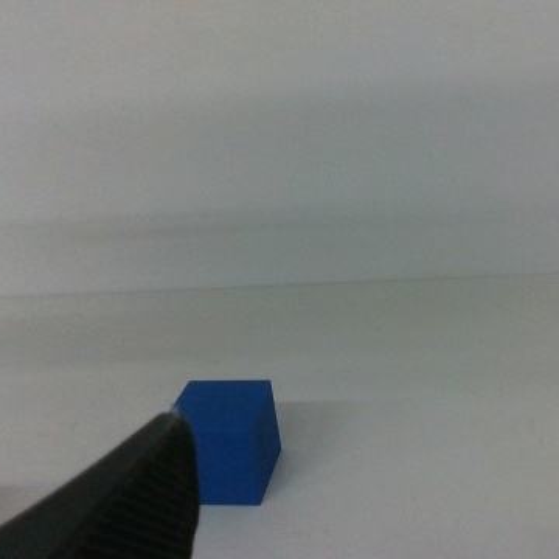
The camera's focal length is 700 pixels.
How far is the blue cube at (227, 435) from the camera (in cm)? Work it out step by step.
Actual size: about 7.0 cm
Edges: (226, 380), (229, 506)
Size in the image = sqrt((229 - 226)^2 + (506 - 380)^2) = 126 px
Depth = focal length * actual size / size in the image = 700 * 7.0 / 126 = 38.9 cm
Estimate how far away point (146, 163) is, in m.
0.629
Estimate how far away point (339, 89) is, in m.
0.590
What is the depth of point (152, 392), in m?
0.510
